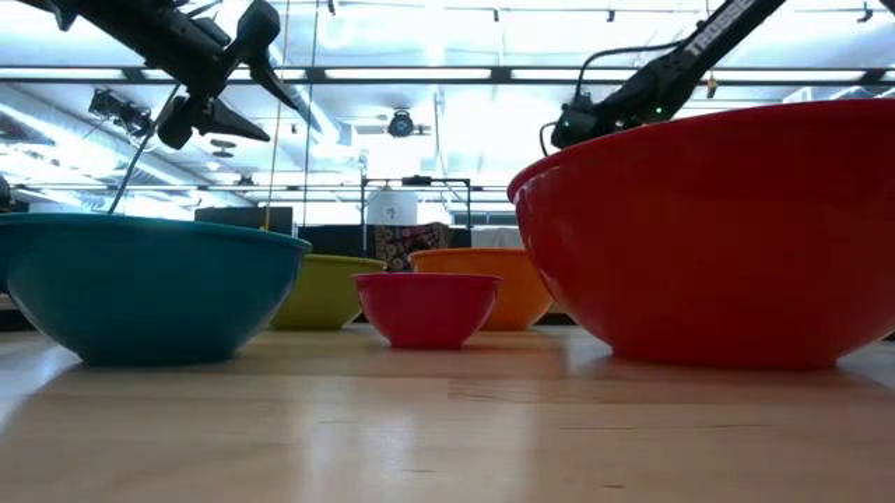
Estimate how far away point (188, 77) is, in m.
0.468
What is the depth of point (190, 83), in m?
0.474
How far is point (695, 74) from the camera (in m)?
0.561
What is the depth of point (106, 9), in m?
0.410
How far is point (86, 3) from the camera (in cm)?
40.2
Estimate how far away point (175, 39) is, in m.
0.441
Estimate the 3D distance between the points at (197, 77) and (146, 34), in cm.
5.4
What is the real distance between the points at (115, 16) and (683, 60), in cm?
60.4
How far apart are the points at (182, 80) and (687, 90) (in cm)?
58.5
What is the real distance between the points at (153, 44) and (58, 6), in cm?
7.1
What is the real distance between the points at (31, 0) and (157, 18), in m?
0.119
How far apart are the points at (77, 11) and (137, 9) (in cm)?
4.6
